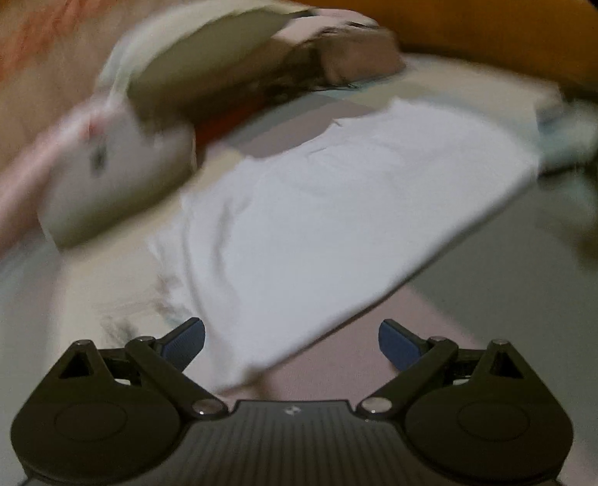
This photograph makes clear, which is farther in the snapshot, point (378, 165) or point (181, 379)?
point (378, 165)

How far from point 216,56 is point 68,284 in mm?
489

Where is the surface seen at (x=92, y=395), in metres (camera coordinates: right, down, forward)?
(-0.052, 0.037, 0.051)

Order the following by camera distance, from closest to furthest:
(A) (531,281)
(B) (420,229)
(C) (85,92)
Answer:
1. (A) (531,281)
2. (B) (420,229)
3. (C) (85,92)

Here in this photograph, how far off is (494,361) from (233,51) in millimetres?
636

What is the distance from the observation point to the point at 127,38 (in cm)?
46.2

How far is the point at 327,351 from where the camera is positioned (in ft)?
0.572

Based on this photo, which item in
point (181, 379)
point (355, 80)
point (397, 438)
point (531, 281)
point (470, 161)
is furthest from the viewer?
point (355, 80)

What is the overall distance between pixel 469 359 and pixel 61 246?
536 millimetres

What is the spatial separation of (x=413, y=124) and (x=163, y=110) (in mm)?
474

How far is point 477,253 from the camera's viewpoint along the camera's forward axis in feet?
0.633

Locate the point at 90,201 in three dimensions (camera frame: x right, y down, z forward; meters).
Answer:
(-0.308, -0.065, 0.346)

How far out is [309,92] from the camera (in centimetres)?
59.4

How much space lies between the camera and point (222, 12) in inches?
15.25

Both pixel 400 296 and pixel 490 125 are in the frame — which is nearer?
pixel 400 296

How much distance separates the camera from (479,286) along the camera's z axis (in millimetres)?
173

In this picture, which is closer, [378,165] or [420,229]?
[420,229]

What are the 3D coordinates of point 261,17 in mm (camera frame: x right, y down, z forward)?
(-70, -441, 436)

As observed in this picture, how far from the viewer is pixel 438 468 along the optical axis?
3.7cm

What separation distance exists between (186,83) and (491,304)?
635mm

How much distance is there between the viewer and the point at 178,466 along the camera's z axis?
0.038m

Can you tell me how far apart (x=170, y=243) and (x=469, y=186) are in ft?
1.081

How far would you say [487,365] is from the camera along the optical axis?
0.229 ft
